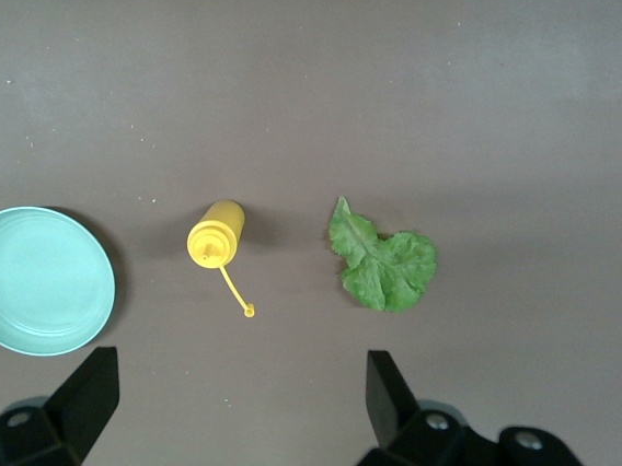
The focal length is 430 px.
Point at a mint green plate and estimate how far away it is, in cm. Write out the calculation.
Position in the image: (34, 275)
Endpoints: (35, 207), (35, 354)
Apparent span = 354 - 207 = 147 px
Physical span ~ 19.7 cm
Distance = focal length * physical span / apparent span = 430 * 19.7 / 147 = 57.6 cm
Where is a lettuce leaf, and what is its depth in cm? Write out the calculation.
Position in the image: (387, 275)
Endpoints: (332, 241), (425, 285)
Apparent span = sqrt((425 - 332)**2 + (285 - 241)**2) = 103 px
Physical span ~ 13.8 cm
Distance = focal length * physical span / apparent span = 430 * 13.8 / 103 = 57.6 cm
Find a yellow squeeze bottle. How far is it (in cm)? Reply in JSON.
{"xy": [214, 236], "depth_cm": 39.5}
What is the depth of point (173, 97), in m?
0.513
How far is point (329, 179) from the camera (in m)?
0.534
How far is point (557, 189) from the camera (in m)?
0.538
